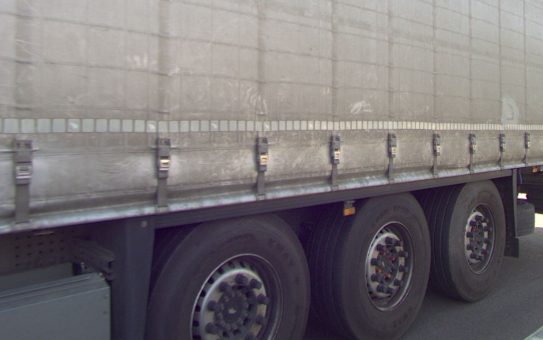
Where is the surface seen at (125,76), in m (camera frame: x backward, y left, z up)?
(-1.92, 0.61, 0.37)

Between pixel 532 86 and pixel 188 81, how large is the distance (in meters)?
3.83

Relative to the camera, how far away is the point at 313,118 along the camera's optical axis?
100 inches

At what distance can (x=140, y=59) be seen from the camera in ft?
6.37

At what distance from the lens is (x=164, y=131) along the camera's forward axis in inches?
82.0

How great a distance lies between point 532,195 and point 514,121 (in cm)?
181

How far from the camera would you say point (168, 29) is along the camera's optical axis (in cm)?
204

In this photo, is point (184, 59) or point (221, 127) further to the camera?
point (221, 127)

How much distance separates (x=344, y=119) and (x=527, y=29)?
115 inches

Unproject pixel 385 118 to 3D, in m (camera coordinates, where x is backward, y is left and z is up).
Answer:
(-3.00, -0.73, 0.32)

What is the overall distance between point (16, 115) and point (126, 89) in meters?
0.43

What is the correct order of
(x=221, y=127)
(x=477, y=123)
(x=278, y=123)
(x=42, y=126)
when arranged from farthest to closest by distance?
(x=477, y=123), (x=278, y=123), (x=221, y=127), (x=42, y=126)

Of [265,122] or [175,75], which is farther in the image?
[265,122]

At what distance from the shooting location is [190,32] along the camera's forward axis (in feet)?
7.01

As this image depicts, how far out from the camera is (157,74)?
2009mm

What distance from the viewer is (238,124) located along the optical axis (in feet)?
7.48

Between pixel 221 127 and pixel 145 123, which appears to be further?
pixel 221 127

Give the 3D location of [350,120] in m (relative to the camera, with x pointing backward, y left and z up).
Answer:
(-2.71, -0.45, 0.28)

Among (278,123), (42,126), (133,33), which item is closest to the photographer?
(42,126)

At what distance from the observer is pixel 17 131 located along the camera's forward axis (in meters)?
1.70

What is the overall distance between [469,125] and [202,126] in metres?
2.56

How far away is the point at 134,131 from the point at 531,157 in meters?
4.11

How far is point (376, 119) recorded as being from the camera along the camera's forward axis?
9.49 ft
